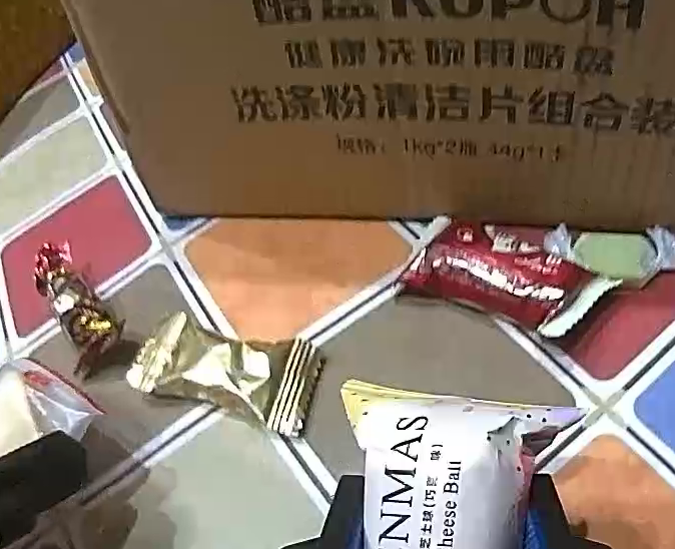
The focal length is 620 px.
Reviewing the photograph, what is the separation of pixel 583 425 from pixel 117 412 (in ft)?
0.465

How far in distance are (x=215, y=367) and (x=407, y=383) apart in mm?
56

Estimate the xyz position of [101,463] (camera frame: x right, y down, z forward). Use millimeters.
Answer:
(-75, 56, 176)

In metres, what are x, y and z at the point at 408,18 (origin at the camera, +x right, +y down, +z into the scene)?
(0.016, -0.067, 0.151)

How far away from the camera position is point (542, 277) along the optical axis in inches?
6.61

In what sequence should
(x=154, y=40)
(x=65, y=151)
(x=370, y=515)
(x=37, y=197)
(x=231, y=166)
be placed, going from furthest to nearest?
(x=65, y=151), (x=37, y=197), (x=231, y=166), (x=154, y=40), (x=370, y=515)

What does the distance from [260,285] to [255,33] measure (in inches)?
3.34

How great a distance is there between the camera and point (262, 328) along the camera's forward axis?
0.198 metres

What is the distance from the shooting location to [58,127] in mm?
323

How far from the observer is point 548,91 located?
158mm

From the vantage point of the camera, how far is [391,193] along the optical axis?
204 millimetres

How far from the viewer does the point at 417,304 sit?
192mm

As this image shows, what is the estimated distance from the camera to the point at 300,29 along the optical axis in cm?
16.1

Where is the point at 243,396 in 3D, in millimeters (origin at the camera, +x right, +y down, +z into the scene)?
(-27, 34, 172)

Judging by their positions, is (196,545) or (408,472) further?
(196,545)

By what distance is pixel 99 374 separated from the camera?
0.199m

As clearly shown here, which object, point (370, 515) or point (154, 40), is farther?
point (154, 40)

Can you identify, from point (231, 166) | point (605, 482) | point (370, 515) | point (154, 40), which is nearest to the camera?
point (370, 515)

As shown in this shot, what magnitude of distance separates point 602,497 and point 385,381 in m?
0.069

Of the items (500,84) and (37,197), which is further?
(37,197)

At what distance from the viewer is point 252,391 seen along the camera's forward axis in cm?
17.2

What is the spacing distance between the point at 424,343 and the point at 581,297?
0.159 feet

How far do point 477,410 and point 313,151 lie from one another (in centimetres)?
11.9
